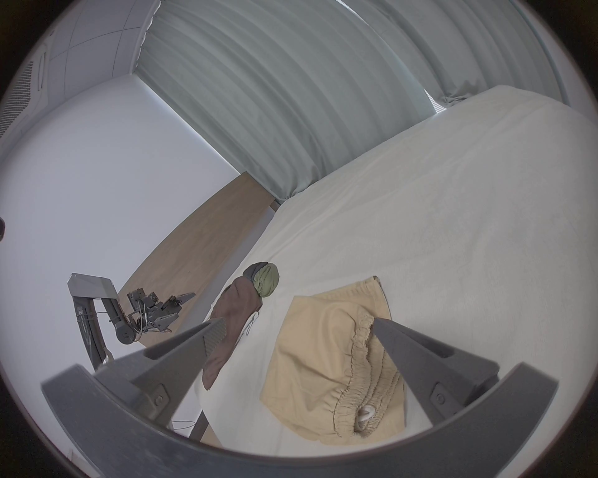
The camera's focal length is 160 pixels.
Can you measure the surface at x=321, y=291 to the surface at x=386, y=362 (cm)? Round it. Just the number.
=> 22
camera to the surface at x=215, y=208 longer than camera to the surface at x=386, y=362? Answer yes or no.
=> yes
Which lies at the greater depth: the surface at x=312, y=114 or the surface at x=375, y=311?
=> surface at x=312, y=114
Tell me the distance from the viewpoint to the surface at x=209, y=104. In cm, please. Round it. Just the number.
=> 100
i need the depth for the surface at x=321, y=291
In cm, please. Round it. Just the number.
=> 37
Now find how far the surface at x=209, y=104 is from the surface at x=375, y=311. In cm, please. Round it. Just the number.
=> 171
